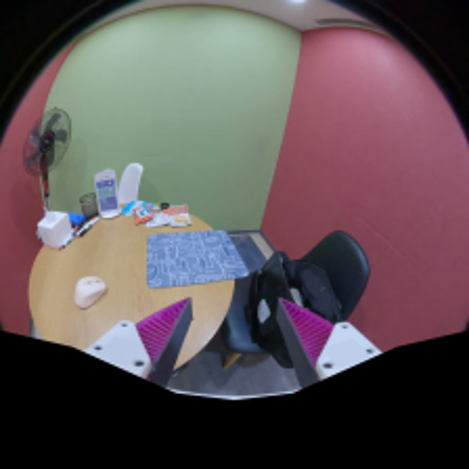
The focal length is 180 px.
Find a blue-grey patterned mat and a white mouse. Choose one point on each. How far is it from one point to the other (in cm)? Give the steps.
Blue-grey patterned mat: at (195, 258), depth ≈ 56.3 cm
White mouse: at (88, 292), depth ≈ 32.5 cm
Offset in the image plane ≈ 25.0 cm
Depth offset = 56.3 − 32.5 = 23.8 cm
Straight-line distance = √(offset in the image plane² + depth offset²) = √(25.0² + 23.8²) = 34.5 cm
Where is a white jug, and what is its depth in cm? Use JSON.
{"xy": [130, 187], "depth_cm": 104.7}
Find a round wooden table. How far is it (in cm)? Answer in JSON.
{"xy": [105, 262], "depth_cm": 46.4}
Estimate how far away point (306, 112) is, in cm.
122.0
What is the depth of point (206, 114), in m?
1.23
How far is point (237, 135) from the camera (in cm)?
142.7
